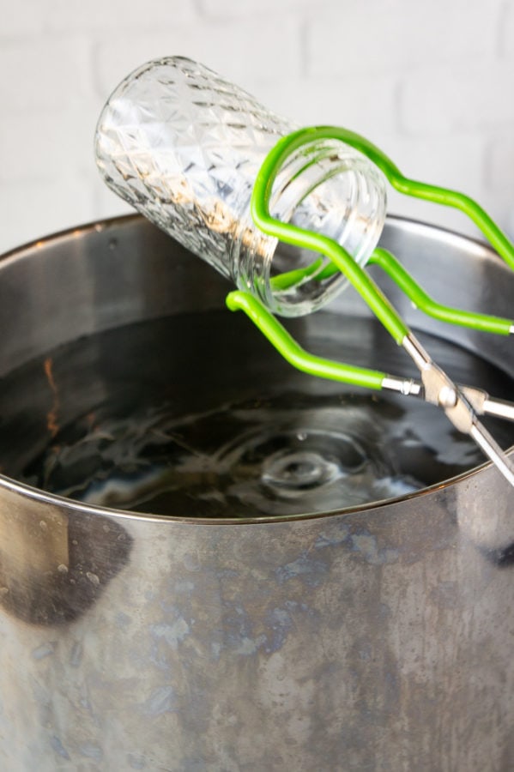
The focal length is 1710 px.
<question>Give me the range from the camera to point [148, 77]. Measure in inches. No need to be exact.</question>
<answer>roughly 27 in</answer>
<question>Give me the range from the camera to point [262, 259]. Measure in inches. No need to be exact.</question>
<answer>roughly 25 in</answer>
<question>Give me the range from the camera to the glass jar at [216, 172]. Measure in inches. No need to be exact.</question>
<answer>roughly 26 in</answer>
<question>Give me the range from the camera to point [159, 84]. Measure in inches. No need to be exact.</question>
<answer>roughly 27 in</answer>
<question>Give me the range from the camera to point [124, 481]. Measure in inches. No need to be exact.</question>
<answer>roughly 27 in</answer>
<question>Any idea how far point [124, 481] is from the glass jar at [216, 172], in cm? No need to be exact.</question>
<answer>roughly 13 cm</answer>
